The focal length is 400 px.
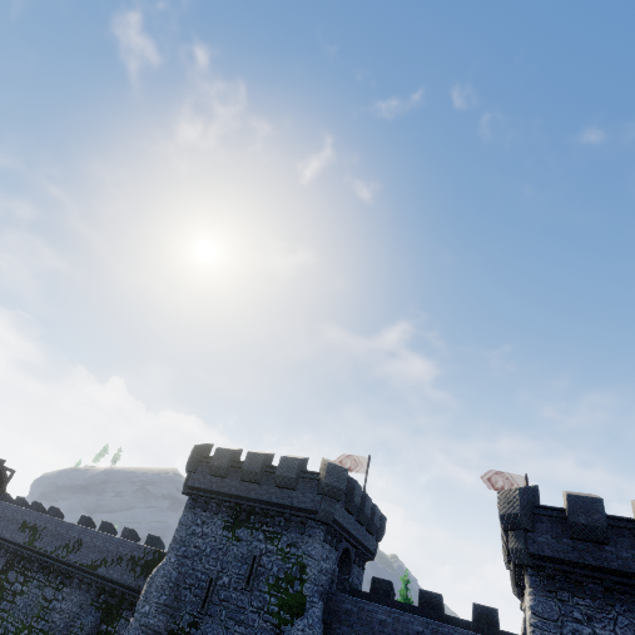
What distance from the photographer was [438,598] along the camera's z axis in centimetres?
2420

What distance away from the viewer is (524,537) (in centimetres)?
1855

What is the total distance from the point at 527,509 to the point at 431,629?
7.91m

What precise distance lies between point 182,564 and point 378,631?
38.7ft

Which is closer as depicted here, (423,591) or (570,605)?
(570,605)

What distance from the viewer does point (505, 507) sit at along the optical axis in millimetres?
19694

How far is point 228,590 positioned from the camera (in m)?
21.6

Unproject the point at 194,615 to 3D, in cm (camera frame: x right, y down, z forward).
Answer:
(-691, 1675, 2128)

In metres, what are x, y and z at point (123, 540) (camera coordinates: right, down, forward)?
(-14.70, 17.02, 28.57)

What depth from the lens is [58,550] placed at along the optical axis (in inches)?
1176

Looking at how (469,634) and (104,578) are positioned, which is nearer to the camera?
(469,634)

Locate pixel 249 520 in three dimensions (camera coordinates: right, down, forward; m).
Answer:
(-4.24, 12.58, 23.75)

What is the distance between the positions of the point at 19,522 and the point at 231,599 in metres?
24.7

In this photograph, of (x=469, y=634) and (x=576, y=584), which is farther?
(x=469, y=634)

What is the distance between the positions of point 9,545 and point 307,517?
28.6 meters

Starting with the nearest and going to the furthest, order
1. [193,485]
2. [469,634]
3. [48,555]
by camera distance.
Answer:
[469,634] → [193,485] → [48,555]

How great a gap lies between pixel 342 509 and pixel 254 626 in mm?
7552

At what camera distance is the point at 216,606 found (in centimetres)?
2123

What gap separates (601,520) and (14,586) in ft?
132

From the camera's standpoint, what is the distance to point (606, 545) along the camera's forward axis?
17580mm

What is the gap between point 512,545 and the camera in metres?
18.8

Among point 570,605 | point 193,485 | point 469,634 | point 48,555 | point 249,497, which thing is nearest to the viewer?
point 570,605

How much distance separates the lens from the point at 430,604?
950 inches
